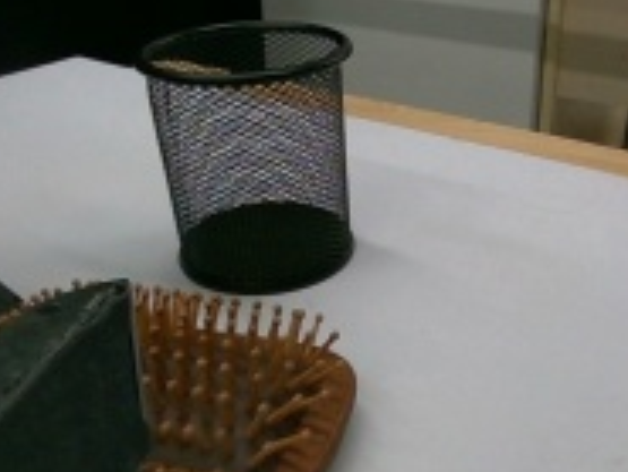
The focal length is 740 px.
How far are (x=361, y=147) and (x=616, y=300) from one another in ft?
0.71

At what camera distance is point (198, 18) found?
1.63 metres

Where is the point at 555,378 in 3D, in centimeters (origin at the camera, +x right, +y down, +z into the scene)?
(8.8, 5.2, 25.8)

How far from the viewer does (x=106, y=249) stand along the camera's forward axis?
0.37 m

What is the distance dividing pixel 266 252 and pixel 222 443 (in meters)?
0.11

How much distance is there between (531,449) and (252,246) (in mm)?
144

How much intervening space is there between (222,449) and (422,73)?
1518 mm

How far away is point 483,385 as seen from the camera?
258mm

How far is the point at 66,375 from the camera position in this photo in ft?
0.25

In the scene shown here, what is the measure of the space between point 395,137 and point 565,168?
0.377ft

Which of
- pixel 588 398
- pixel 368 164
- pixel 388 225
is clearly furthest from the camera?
pixel 368 164

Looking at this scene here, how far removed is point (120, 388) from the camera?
86 millimetres

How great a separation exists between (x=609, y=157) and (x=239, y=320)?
12.20 inches

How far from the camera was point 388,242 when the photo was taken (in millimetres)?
362

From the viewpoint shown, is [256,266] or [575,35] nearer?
[256,266]

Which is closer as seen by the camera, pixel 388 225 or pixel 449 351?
pixel 449 351

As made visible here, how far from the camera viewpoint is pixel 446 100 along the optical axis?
164.2 cm

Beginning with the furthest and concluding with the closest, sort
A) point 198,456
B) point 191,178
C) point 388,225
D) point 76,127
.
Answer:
1. point 76,127
2. point 388,225
3. point 191,178
4. point 198,456

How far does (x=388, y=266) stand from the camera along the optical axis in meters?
0.34

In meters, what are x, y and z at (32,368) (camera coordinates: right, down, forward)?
(-0.026, 0.012, 0.072)

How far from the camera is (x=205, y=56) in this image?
1.133 feet

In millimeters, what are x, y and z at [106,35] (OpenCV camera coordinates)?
(-440, -433, 1678)
